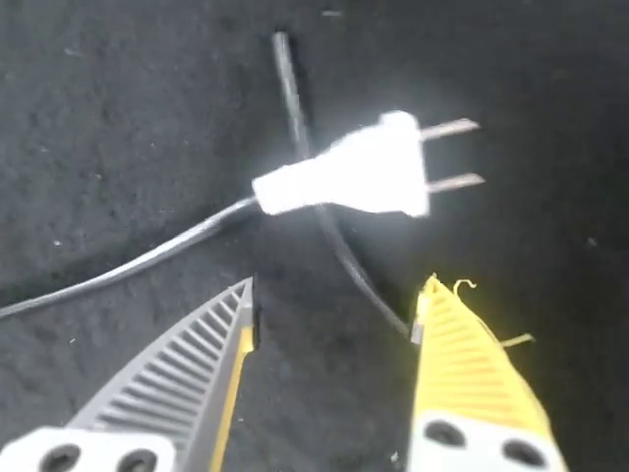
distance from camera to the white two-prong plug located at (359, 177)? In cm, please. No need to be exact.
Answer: 12 centimetres
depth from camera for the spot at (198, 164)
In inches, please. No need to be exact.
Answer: 5 inches
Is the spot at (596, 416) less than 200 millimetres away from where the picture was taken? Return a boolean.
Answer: True
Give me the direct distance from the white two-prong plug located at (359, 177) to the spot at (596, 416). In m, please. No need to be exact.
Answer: 0.11 metres
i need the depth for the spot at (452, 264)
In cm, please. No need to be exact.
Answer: 13 centimetres
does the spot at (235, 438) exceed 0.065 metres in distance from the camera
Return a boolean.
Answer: True
